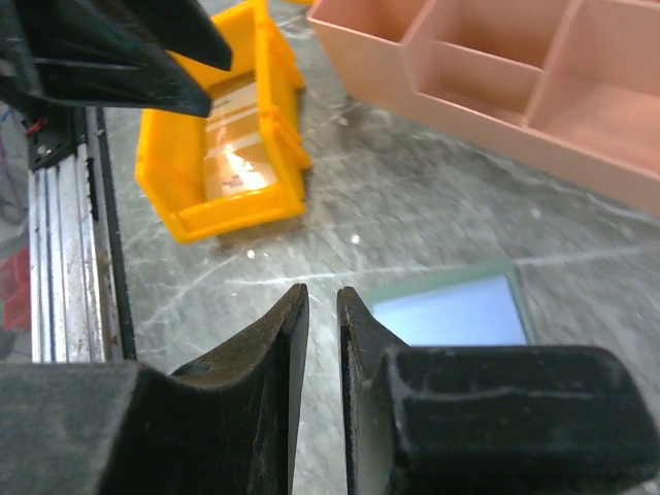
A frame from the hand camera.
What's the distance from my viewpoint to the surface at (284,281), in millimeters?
332 mm.
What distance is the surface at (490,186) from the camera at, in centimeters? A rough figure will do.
30 cm.
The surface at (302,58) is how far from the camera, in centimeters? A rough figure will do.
40 cm.
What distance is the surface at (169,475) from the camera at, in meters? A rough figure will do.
0.04 m.
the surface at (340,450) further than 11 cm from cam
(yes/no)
Yes.
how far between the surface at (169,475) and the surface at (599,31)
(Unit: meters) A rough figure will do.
0.30 m.
